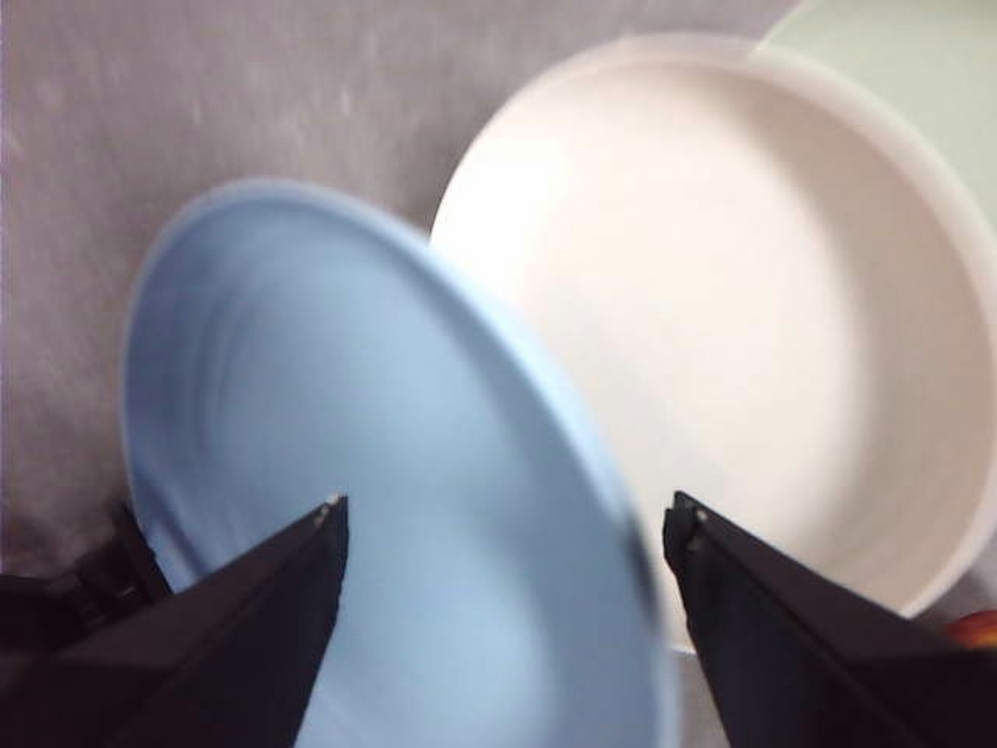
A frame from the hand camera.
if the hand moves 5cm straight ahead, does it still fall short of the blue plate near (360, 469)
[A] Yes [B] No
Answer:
A
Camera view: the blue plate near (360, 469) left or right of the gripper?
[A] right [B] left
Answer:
B
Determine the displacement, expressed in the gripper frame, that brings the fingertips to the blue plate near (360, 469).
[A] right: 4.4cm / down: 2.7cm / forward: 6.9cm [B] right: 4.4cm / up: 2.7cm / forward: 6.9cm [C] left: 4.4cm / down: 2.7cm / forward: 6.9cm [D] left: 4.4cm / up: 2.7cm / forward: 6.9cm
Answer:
C
